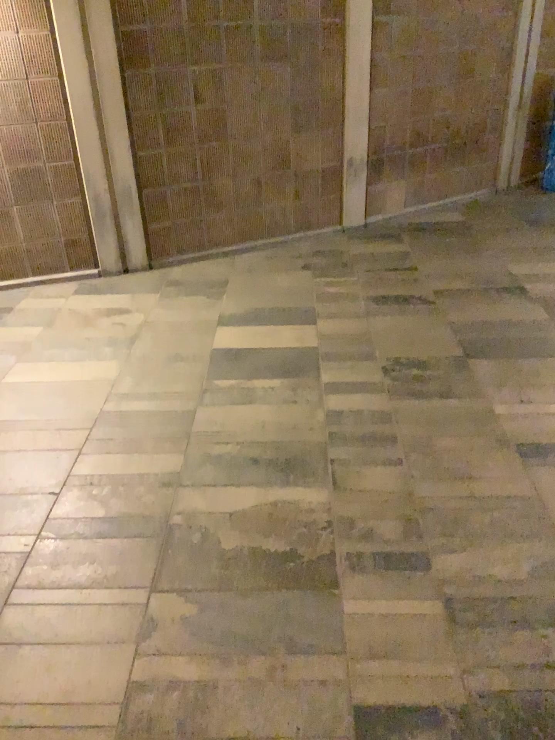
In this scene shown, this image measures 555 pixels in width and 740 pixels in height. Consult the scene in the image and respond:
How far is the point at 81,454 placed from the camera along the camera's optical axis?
2.60 m

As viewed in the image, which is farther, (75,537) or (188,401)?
(188,401)

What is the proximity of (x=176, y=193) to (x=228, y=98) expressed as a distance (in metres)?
0.76

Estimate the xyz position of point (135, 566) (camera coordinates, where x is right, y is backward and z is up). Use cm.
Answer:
(-47, -203, -68)

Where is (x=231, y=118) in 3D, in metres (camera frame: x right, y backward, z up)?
(-0.33, -4.42, 1.76)

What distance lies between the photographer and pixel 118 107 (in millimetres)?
4035

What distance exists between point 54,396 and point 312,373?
129 cm

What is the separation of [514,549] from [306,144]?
3.63 metres

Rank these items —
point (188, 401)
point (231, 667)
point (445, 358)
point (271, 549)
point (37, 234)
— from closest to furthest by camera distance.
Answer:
point (231, 667) → point (271, 549) → point (188, 401) → point (445, 358) → point (37, 234)

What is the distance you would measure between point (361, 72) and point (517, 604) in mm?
4160

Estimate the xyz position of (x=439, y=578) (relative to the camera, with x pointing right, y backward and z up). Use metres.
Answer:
(0.52, -1.94, -0.69)

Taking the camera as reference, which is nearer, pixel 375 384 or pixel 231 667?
pixel 231 667

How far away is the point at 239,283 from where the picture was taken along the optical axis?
14.0ft

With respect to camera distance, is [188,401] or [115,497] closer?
[115,497]

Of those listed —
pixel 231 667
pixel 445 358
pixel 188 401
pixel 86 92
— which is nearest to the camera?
pixel 231 667

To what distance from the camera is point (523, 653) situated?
1705mm

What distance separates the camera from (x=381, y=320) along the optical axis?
11.9ft

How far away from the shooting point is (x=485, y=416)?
271 centimetres

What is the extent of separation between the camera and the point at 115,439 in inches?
105

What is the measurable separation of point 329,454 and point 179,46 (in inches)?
119

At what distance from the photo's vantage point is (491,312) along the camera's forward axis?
3.64 metres

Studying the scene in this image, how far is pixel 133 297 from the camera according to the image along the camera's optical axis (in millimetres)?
4098

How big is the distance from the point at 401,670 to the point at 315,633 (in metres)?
0.26
